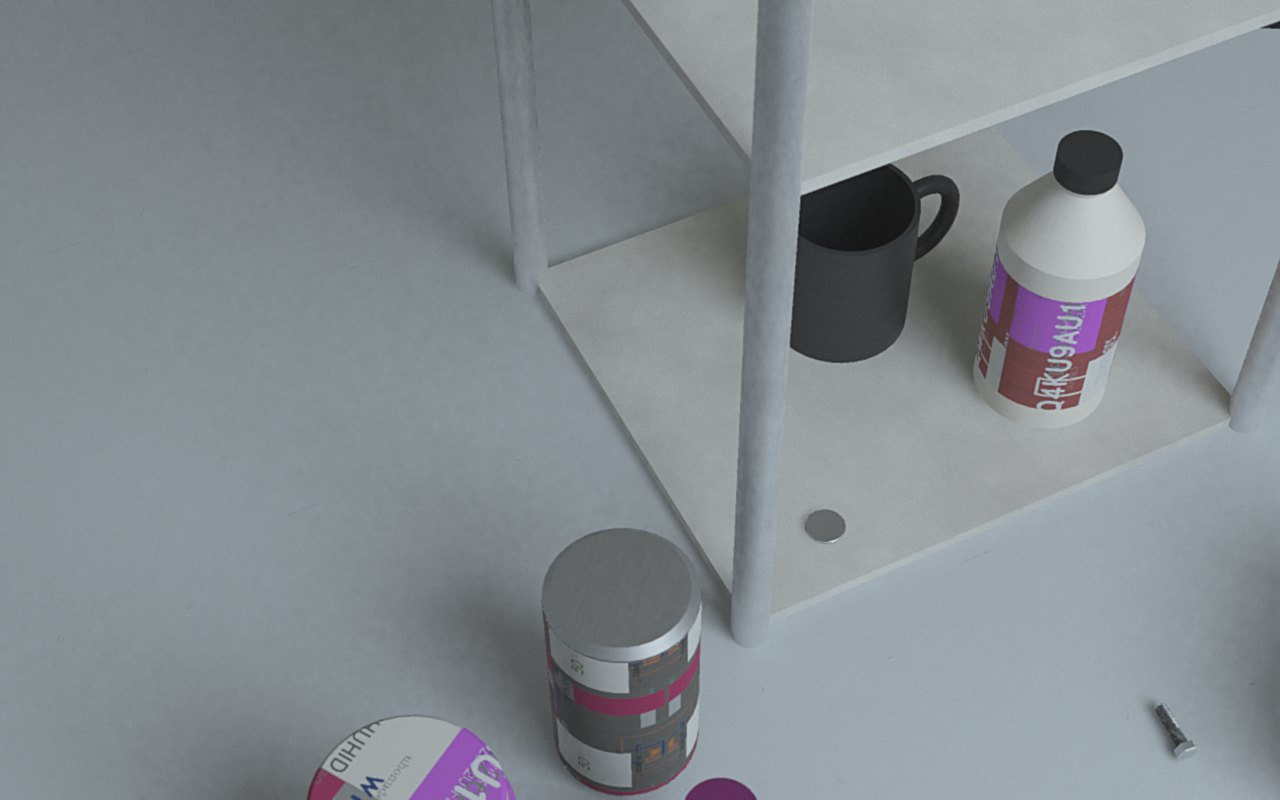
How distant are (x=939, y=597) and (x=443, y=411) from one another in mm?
273

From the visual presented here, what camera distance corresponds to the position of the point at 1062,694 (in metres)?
0.915

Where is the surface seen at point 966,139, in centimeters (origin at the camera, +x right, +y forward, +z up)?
(18.9, 114.1, 15.1)

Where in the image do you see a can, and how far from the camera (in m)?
[623,659], 0.791 m

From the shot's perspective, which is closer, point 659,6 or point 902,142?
point 902,142

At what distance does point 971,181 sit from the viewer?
44.05 inches

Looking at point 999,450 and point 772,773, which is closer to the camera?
point 772,773

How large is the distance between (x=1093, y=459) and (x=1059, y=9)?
0.294 meters

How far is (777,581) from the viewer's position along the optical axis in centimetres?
94.8

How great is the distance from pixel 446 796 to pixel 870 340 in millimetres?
388

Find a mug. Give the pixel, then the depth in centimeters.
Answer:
[867, 284], 98.9 centimeters

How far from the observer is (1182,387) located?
1.022 meters

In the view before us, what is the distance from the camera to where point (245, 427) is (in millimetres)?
1021

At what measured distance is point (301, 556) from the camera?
0.969 metres

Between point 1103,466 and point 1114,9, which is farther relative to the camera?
point 1103,466

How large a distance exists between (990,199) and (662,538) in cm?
38.0

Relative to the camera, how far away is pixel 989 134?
114.3 centimetres

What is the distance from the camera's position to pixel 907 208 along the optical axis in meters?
1.012

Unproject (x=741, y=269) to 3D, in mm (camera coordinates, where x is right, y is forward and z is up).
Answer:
(56, 1078, 71)
